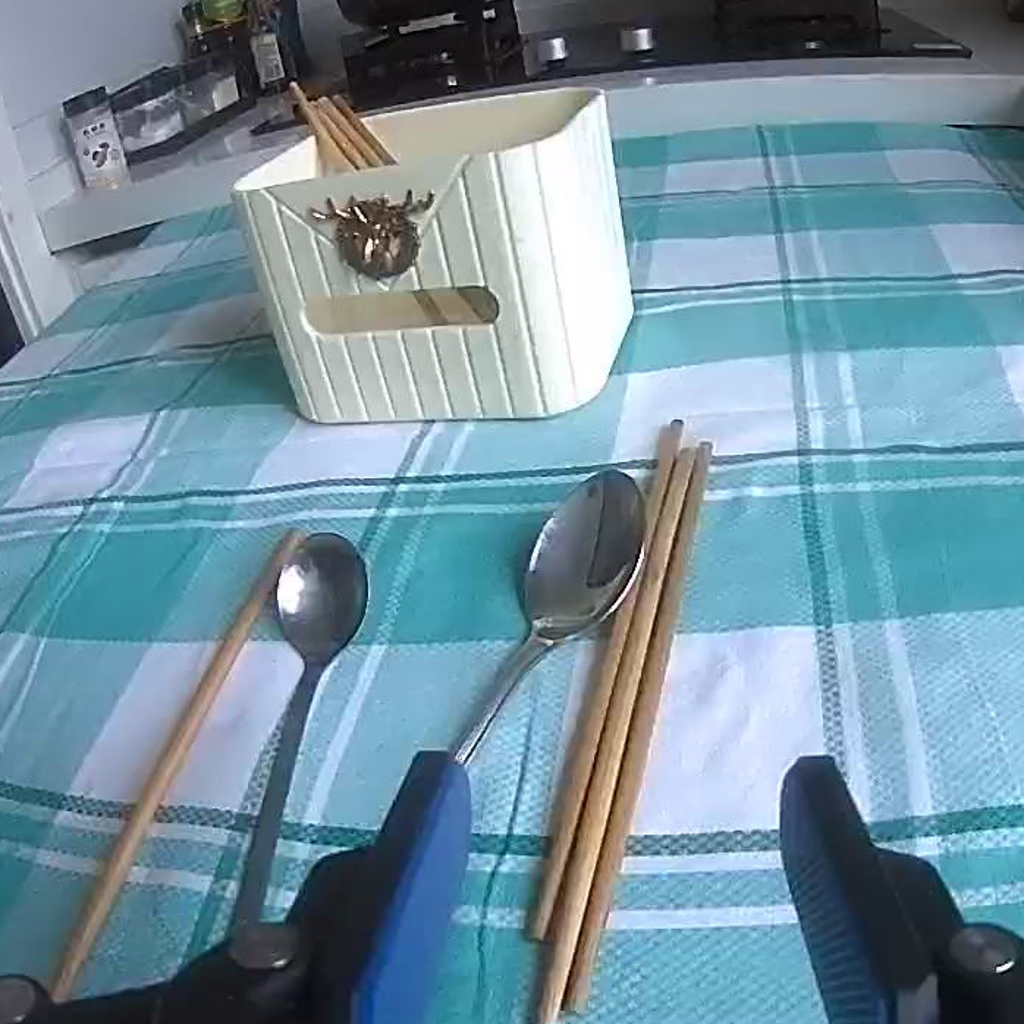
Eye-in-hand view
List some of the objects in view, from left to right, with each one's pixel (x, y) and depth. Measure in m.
1. metal spoon: [320, 596]; 0.306 m
2. white knife holder: [481, 272]; 0.362 m
3. wooden chopstick: [574, 792]; 0.242 m
4. metal spoon: [583, 562]; 0.302 m

